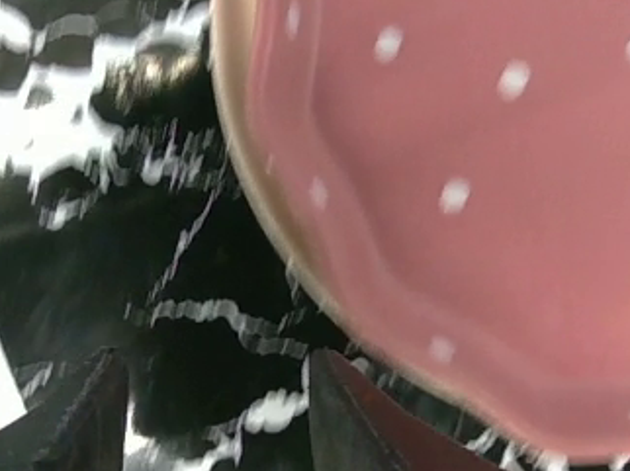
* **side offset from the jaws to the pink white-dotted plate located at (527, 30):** right 7.4 centimetres
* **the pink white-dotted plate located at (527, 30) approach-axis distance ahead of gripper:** 7.8 centimetres
